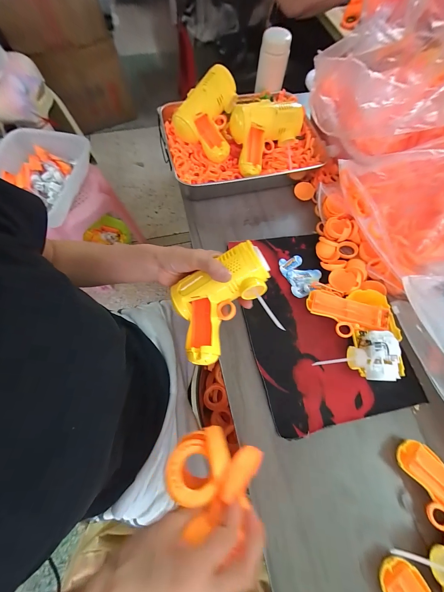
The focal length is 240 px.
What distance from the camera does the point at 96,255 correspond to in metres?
0.351

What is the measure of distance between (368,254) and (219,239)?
0.269 metres

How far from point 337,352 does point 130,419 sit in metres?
0.343

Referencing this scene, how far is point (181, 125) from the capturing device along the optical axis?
0.429 metres

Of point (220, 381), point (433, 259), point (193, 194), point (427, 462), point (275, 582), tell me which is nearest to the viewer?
point (275, 582)

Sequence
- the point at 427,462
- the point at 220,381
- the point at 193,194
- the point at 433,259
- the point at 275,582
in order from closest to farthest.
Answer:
the point at 275,582 < the point at 427,462 < the point at 433,259 < the point at 193,194 < the point at 220,381

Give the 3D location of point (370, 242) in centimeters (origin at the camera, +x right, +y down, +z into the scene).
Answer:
(26.1, -9.4, 41.6)

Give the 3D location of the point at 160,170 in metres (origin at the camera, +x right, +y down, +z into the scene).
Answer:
(-0.389, -0.799, 1.501)

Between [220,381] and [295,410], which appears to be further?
[220,381]

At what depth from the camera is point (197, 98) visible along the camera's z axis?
0.436m

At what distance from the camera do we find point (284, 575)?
0.872ft

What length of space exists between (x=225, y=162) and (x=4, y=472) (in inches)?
21.66

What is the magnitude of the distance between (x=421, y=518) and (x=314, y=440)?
15.6 centimetres

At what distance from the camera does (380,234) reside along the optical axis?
40.3 cm

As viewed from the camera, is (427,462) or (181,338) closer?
(427,462)

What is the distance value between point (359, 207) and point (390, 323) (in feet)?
0.679

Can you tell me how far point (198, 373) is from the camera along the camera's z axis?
0.504 m

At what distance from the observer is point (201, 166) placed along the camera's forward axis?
45.2cm

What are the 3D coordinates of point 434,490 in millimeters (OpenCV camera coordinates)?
(258, 236, 287)

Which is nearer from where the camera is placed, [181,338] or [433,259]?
[433,259]

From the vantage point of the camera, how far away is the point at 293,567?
10.52 inches

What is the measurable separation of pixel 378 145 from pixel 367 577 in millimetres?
611

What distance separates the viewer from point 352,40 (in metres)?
0.360
